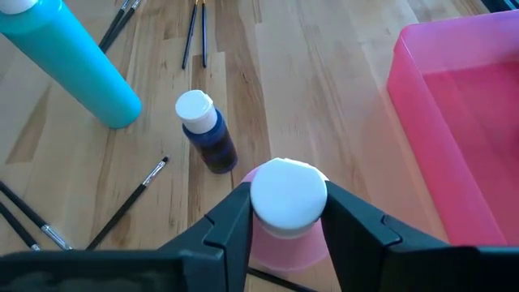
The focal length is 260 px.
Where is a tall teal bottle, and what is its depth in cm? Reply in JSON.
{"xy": [40, 25], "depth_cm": 19.3}
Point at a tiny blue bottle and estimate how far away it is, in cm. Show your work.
Position in the image: (204, 126)
Endpoints: (190, 140), (225, 123)
Apparent size = √((225 − 190)² + (140 − 123)²) = 39 px
Physical size ≈ 3.1 cm
Distance from the camera = focal length × physical size ÷ apparent size = 260 × 3.1 ÷ 39 = 20.7 cm
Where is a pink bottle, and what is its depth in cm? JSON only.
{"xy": [289, 194], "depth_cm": 9.0}
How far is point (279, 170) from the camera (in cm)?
9.6
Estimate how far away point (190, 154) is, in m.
0.286
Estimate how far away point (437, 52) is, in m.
0.283
